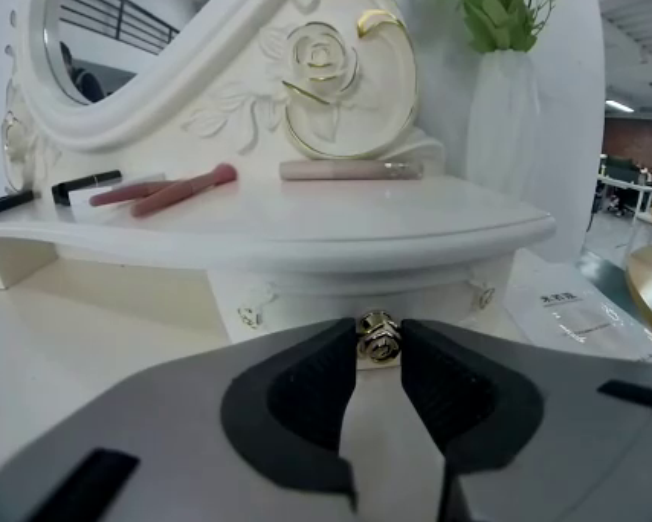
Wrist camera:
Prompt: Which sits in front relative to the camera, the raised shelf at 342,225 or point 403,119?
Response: The raised shelf at 342,225 is in front.

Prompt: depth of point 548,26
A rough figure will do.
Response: Estimated at 10 cm.

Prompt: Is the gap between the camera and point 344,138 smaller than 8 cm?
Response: No

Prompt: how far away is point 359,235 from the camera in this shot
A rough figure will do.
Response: 9 cm from the camera.

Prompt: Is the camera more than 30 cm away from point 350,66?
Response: No

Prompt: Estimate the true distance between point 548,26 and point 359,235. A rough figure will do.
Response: Roughly 38 cm.

